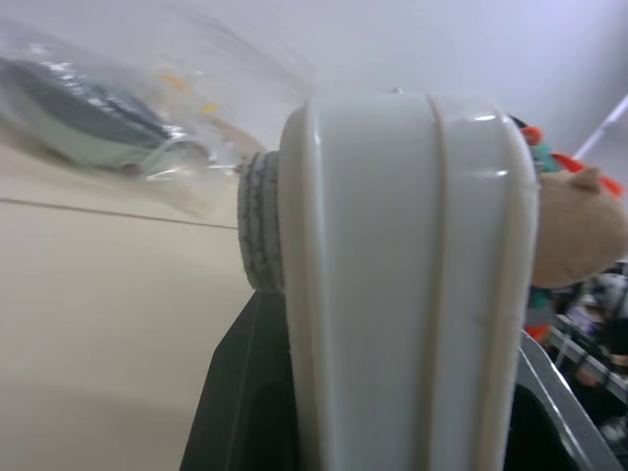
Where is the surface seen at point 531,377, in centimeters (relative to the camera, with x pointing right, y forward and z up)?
(3.6, 6.3, -2.3)

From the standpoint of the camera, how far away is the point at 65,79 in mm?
377

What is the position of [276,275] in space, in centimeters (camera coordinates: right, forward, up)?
(-0.6, 6.0, -0.6)

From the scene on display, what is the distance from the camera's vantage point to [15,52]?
0.38 meters

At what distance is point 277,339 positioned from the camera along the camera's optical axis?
0.214 feet

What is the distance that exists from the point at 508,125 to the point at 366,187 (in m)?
0.02

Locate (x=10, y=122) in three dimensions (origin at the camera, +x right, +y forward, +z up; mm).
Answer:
(-298, 375, 113)

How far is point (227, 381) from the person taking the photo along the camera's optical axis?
0.06 metres

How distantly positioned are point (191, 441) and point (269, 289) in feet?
0.08

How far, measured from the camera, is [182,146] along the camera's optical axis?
453 mm

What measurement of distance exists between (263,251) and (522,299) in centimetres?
3.9

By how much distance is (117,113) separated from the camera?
0.39 metres

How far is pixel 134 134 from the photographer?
0.42m

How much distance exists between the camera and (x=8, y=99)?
36.4 cm

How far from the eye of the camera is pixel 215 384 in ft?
0.20
